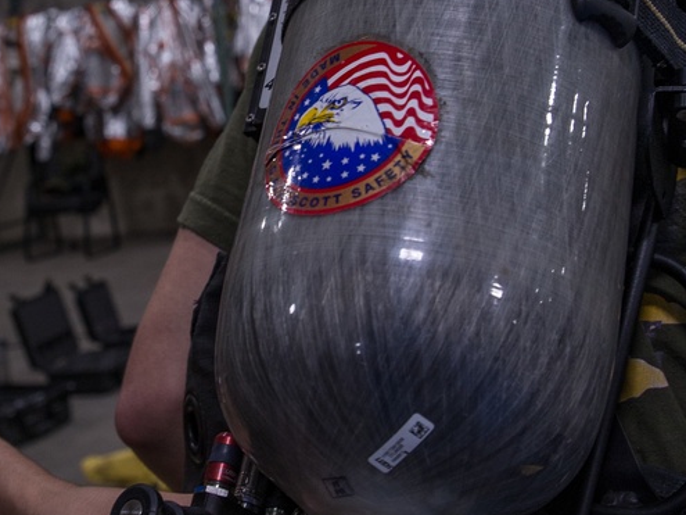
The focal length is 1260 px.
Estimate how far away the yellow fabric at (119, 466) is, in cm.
344.5
